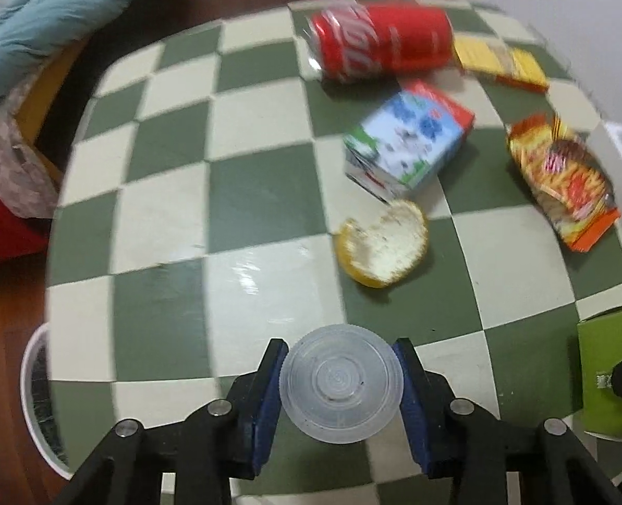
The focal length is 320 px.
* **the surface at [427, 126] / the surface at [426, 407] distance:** 167 mm
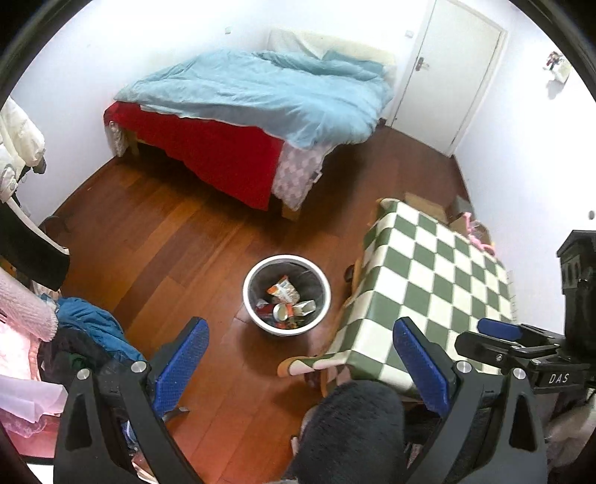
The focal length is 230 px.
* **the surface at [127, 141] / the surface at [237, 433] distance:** 1931 mm
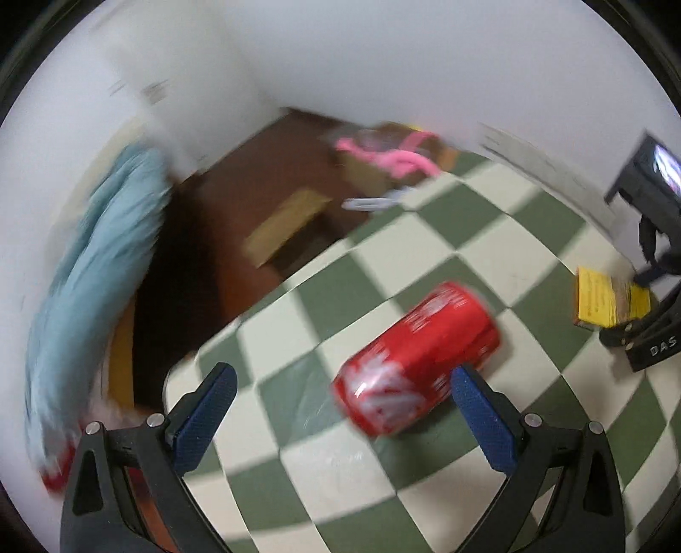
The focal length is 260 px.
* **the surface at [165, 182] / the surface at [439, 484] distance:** 1792 mm
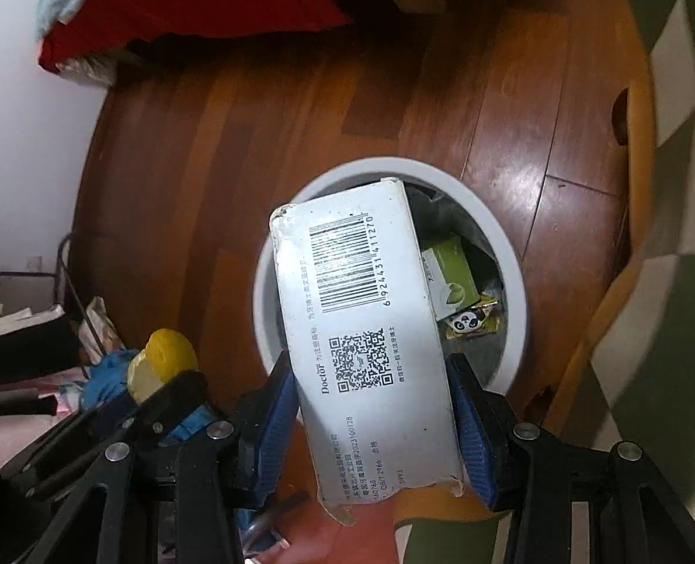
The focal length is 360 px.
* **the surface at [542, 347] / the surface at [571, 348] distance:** 44 mm
